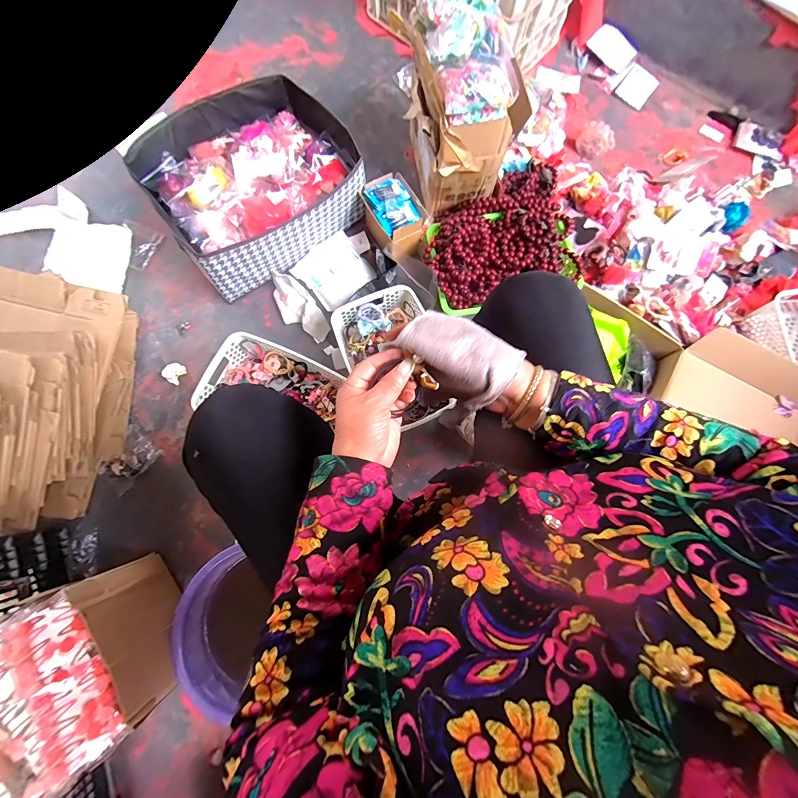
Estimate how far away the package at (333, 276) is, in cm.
84.5
